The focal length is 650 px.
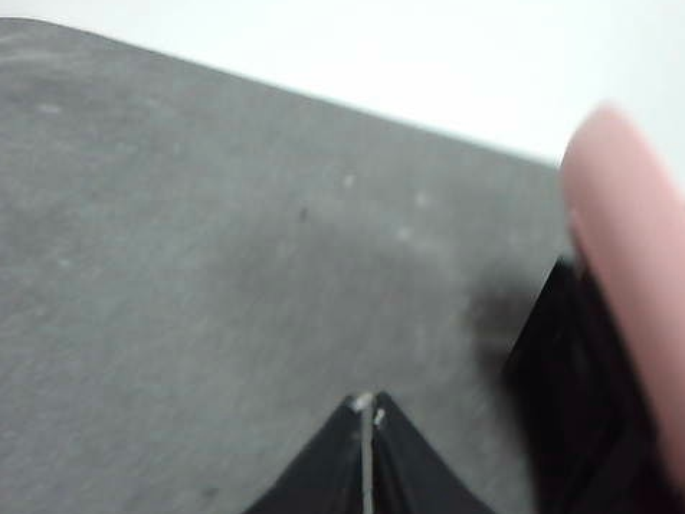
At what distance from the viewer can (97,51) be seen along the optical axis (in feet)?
2.180

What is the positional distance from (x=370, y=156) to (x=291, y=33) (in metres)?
0.179

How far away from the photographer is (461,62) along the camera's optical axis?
69.1 cm

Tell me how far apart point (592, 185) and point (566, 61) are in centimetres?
49.7

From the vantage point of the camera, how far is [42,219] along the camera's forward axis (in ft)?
1.266

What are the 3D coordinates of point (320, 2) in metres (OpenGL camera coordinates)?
(-0.023, 0.261, -0.673)

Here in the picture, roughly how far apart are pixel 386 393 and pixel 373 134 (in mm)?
392

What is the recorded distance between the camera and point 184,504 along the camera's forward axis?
0.815 feet

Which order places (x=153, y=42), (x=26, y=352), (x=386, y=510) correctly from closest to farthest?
(x=386, y=510), (x=26, y=352), (x=153, y=42)

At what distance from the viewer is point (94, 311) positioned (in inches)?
12.93

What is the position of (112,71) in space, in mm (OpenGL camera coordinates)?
(-215, 175, -627)

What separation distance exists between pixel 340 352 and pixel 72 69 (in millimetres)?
414

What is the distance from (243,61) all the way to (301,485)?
67.2 centimetres

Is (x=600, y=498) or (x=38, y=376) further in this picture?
(x=38, y=376)

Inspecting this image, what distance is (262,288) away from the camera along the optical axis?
38.1cm

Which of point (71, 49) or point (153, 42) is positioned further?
point (153, 42)

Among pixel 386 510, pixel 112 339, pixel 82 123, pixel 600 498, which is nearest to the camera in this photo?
pixel 386 510

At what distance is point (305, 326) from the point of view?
361 mm

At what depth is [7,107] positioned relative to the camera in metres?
0.501

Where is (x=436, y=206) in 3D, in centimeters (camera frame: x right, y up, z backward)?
(8.0, 4.3, -55.2)

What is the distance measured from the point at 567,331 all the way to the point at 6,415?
240 mm

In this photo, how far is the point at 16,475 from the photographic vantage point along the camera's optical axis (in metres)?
0.242

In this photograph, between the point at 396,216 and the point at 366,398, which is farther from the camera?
the point at 396,216
